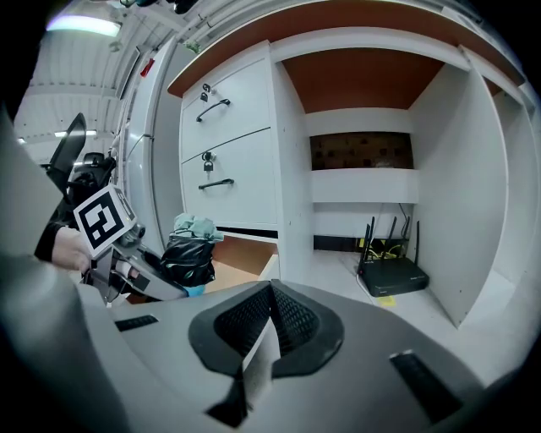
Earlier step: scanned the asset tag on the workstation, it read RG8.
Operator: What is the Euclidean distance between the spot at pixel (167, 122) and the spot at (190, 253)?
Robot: Roughly 754 mm.
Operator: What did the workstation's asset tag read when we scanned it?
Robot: It read RG8.
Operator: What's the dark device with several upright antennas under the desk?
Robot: It looks like a Wi-Fi router.
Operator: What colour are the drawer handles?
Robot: The drawer handles are black.
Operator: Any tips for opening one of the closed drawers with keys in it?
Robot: Check it's unlocked, then pull the handle straight out gently.
